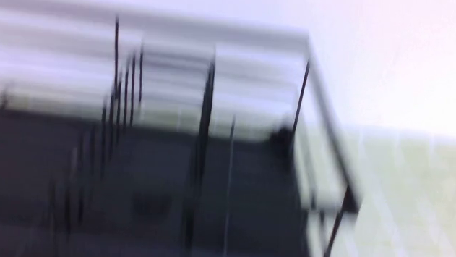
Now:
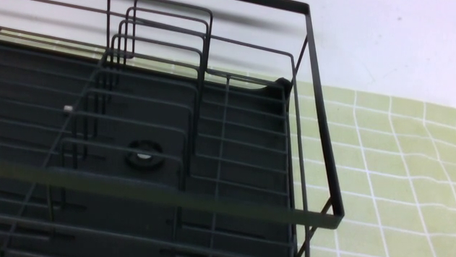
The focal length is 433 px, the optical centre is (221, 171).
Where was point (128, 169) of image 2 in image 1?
[135, 209]
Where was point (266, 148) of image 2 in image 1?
[274, 189]
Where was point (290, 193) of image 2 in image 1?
[304, 228]
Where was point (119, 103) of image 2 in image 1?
[126, 155]
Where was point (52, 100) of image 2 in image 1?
[60, 154]
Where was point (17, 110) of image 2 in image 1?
[26, 162]
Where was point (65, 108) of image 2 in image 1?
[73, 159]
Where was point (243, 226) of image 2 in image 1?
out of view
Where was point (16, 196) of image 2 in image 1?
[20, 236]
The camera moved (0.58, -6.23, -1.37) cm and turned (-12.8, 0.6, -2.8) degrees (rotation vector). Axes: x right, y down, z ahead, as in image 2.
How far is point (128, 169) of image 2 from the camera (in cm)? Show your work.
Match in image 1: (135, 209)
Lens distortion: small
With the camera's turn undone = (135, 209) rotated by (12.8, -0.6, 2.8) degrees = (130, 107)
Parallax in y = 107 − 169 = -62 px
Pixels from centre = 107 − 171 = -64 px
Depth = (focal length × move down − pixels from centre × move ahead) ÷ parallax = (433 × (-6.23) − (-64) × (-1.37)) ÷ (-62) = (-2697.59 − 87.68) ÷ (-62) = -2785.27 ÷ (-62) = 44.9 cm
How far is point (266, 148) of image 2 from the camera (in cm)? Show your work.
Match in image 1: (274, 189)
Lens distortion: small
With the camera's turn undone = (274, 189) rotated by (12.8, -0.6, 2.8) degrees = (272, 94)
Parallax in y = 94 − 148 = -54 px
Pixels from centre = 94 − 171 = -77 px
Depth = (focal length × move down − pixels from centre × move ahead) ÷ parallax = (433 × (-6.23) − (-77) × (-1.37)) ÷ (-54) = (-2697.59 − 105.49) ÷ (-54) = -2803.08 ÷ (-54) = 51.9 cm
